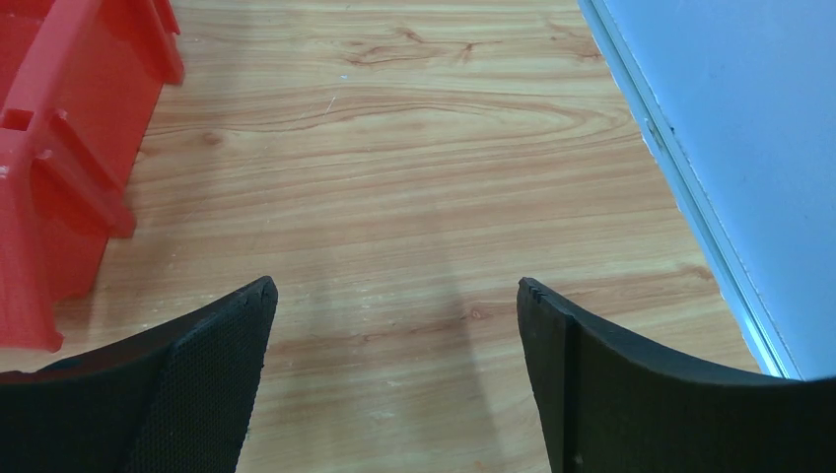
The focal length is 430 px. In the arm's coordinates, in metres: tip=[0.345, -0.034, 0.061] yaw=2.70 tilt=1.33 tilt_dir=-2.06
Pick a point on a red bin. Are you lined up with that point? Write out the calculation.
Red bin: at (88, 49)
Going straight down, the gripper lands at: (380, 325)
Offset right in the picture ~ -0.113 m
Offset up in the picture ~ 0.073 m
Picture right, in the arm's axes = (cos(yaw), sin(yaw)) = (cos(2.70), sin(2.70)) = (-0.904, 0.427)
Picture up, in the arm's axes = (-sin(yaw), cos(yaw)) = (-0.427, -0.904)
Move = offset right * picture right + offset up * picture up = -0.113 * (-0.904, 0.427) + 0.073 * (-0.427, -0.904) = (0.071, -0.114) m
Goal = tip + move = (0.345, -0.034) + (0.071, -0.114) = (0.416, -0.148) m
Distance to move = sqrt(0.071**2 + (-0.114)**2) = 0.134 m
Lined up (within 0.02 m)? 0.134 >= 0.02, so no
